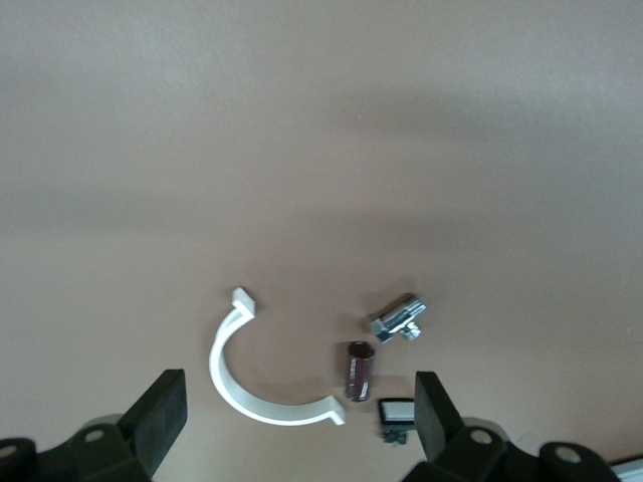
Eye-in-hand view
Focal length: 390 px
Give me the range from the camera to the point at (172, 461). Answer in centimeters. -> 48.8 centimeters
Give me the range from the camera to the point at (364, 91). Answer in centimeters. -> 32.7 centimeters
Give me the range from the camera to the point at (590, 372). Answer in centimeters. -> 46.1 centimeters
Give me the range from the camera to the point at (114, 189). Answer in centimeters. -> 35.1 centimeters
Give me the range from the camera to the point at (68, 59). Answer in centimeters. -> 30.8 centimeters
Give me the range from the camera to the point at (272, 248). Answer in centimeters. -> 38.0 centimeters
